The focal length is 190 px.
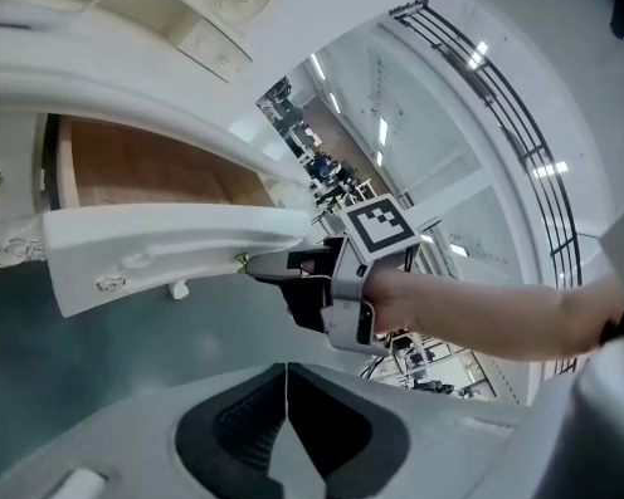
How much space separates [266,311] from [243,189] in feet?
3.442

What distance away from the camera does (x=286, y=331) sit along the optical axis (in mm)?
1316

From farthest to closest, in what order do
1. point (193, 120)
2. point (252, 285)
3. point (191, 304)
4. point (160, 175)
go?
point (252, 285), point (191, 304), point (160, 175), point (193, 120)

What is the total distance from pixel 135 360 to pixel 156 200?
0.667m

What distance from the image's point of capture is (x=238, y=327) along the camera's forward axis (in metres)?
0.954

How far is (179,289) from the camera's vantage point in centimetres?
68.3

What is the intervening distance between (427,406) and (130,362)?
846 millimetres

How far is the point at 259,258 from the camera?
0.709ft

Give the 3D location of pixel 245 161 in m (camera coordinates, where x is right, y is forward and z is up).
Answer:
(-0.086, 0.237, 0.120)

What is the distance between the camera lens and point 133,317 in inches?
20.25

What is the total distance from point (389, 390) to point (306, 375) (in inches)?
1.57

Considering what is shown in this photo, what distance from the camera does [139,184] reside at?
194 mm

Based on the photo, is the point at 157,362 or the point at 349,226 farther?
the point at 157,362

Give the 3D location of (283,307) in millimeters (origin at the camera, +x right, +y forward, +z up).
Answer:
(-222, 1449, -461)

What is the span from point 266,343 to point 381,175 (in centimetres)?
539.3

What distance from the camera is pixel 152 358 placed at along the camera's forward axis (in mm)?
499

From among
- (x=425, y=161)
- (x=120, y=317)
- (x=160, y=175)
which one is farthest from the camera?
(x=425, y=161)

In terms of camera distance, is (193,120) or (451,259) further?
(451,259)

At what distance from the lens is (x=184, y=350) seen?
0.627m

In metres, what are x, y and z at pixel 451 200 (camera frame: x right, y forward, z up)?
(1.614, 1.991, 0.598)

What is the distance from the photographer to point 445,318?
0.517 feet

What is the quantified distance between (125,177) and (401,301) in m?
0.358

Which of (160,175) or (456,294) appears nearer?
(456,294)
